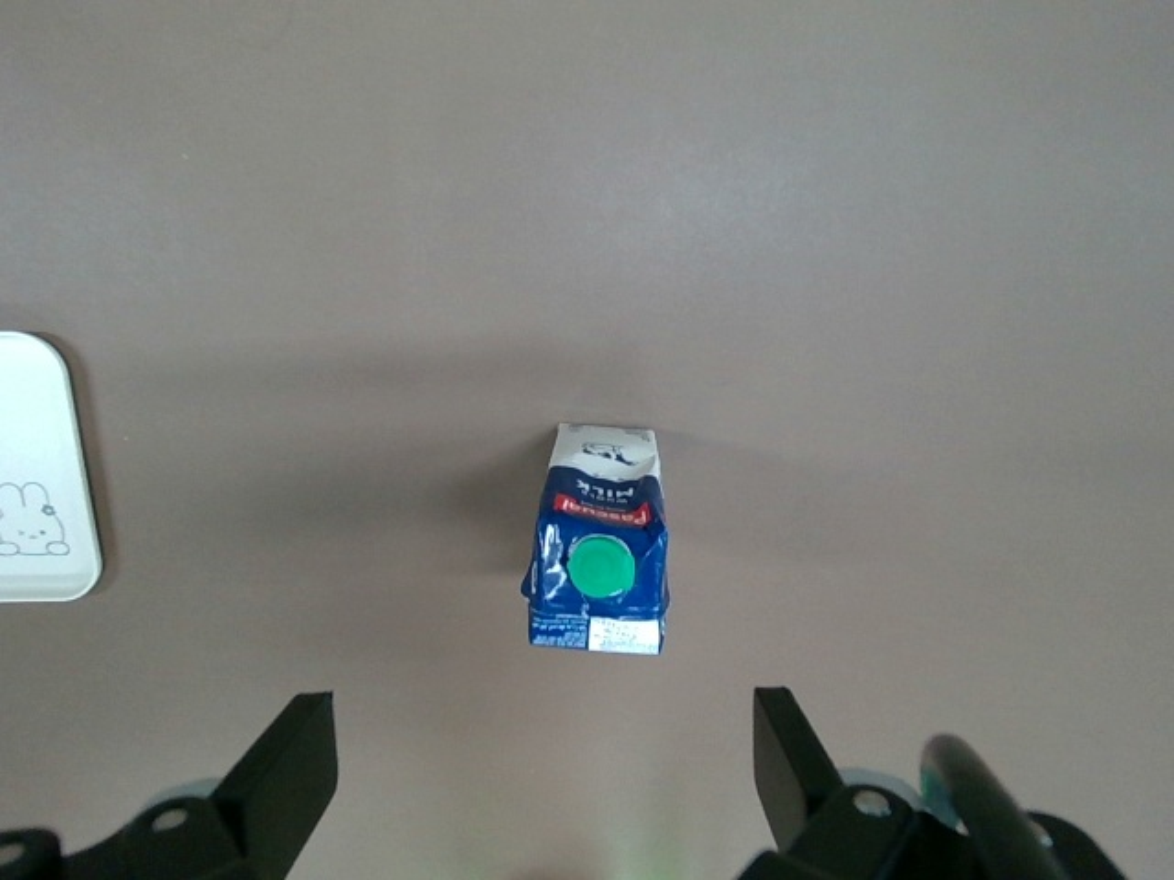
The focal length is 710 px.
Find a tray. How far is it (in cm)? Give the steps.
Position in the image: (41, 477)
Edge pixels: (52, 345), (52, 602)
Span in pixels = 602 - 345 = 257 px
True span ~ 21.3 cm
Depth = focal length * true span / span in pixels = 710 * 21.3 / 257 = 58.8 cm
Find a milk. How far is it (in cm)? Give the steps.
Position in the image: (598, 565)
Edge pixels: (534, 534), (666, 543)
Span in pixels = sqrt((666 - 534)**2 + (543 - 534)**2) = 132 px
True span ~ 7.1 cm
Depth = focal length * true span / span in pixels = 710 * 7.1 / 132 = 38.2 cm
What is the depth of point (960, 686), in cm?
61.2
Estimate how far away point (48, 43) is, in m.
0.493
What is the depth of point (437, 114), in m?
0.503
